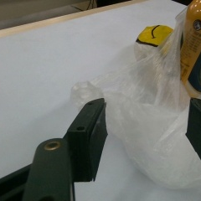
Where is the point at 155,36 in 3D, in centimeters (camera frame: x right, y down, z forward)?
(8.0, -9.3, 25.5)

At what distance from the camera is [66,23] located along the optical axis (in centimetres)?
41.9

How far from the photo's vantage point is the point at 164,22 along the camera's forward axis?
1.473 feet

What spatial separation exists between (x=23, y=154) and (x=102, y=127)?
136 millimetres

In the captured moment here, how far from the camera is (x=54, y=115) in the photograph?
231 mm

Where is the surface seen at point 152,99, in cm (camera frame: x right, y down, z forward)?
(7.0, -0.2, 23.5)

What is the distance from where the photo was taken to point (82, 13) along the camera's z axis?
51.1cm

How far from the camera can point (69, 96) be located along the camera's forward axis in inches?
10.06

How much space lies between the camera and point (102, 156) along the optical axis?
19.3 cm

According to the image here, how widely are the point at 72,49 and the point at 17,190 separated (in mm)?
301

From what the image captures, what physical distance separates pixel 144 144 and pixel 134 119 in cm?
3.3

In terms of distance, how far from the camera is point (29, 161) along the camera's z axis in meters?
0.191

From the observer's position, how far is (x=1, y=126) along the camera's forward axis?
22.0cm

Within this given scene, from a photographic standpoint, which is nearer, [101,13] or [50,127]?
[50,127]

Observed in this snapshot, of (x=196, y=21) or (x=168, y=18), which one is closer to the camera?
(x=196, y=21)

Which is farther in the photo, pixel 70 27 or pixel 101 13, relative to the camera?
pixel 101 13

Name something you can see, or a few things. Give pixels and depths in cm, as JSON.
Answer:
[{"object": "bag", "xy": [153, 126], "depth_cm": 21.3}]

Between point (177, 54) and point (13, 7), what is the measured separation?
156.3cm
